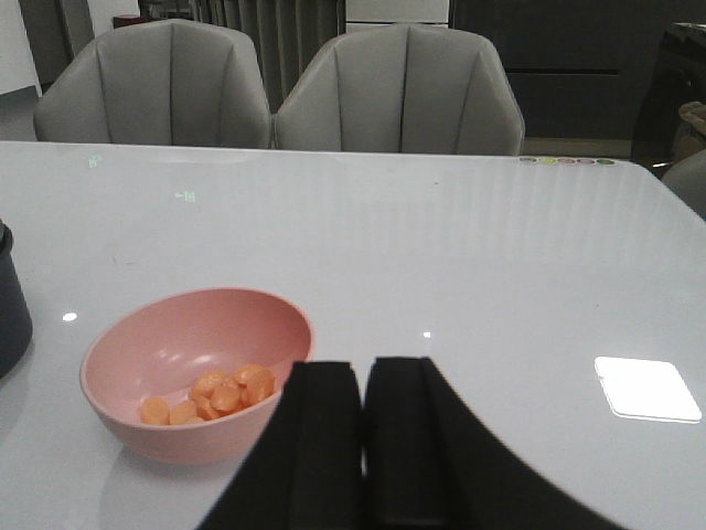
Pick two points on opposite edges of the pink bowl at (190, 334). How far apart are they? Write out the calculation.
True size ≈ 12.9 cm
Edges: (136, 451), (240, 288)
Apparent size = √((240 - 136)² + (451 - 288)²) = 193 px
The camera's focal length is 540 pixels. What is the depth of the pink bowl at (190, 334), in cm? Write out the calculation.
Depth = focal length · true size / apparent size = 540 · 12.9 / 193 = 36.1 cm
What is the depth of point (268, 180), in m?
0.75
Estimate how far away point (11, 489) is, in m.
0.31
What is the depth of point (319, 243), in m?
0.58
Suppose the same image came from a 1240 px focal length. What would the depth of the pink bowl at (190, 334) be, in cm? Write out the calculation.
Depth = focal length · true size / apparent size = 1240 · 12.9 / 193 = 82.9 cm
